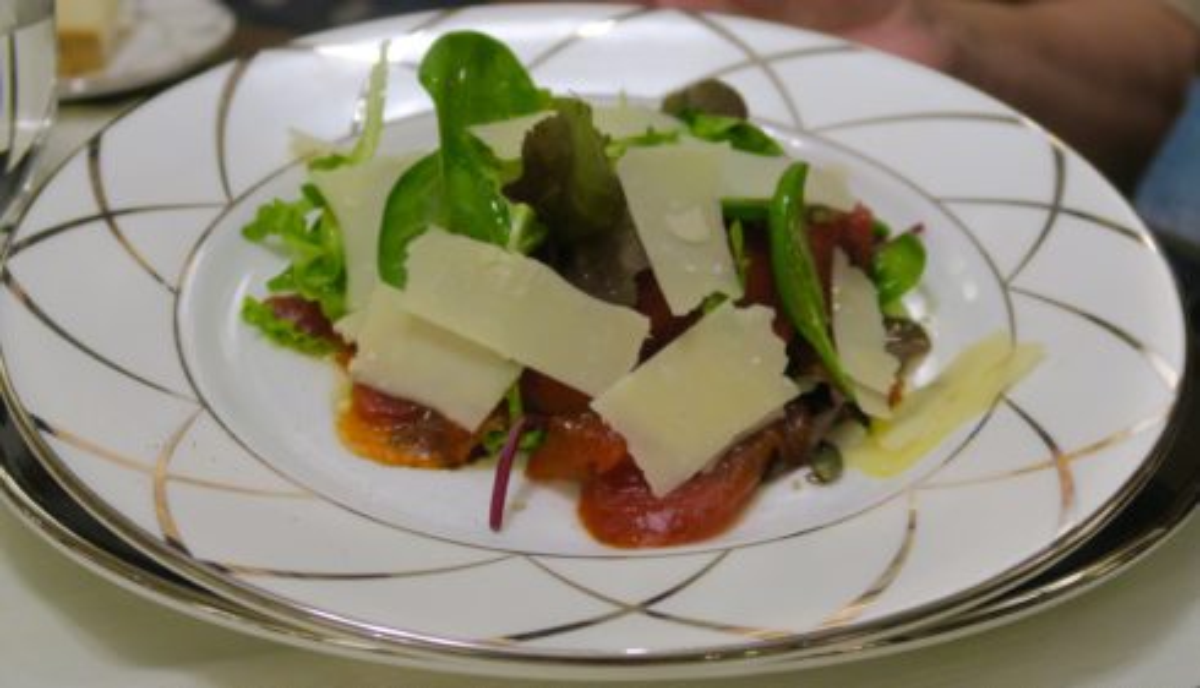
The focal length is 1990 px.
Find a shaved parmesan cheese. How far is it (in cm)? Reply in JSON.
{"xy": [522, 312], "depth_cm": 43.2}
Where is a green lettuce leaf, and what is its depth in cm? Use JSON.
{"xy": [304, 248], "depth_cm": 48.0}
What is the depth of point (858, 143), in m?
0.535
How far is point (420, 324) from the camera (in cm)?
44.2
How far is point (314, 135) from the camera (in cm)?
53.0
